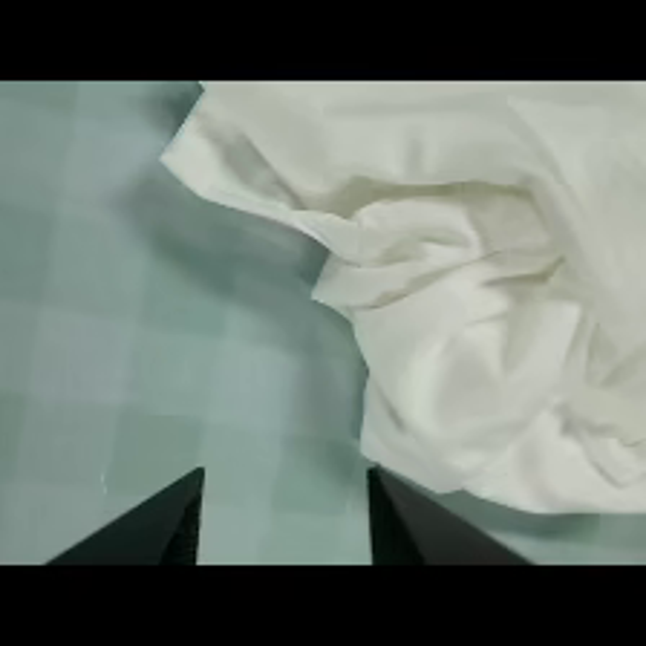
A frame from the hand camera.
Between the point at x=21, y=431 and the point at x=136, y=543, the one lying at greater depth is the point at x=21, y=431.
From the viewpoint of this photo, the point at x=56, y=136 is 10.7 in away.
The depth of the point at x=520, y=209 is 10.1 in.
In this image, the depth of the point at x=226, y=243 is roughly 11.8 in.
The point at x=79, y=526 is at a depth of 12.0 in.
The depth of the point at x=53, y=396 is 11.5 in.
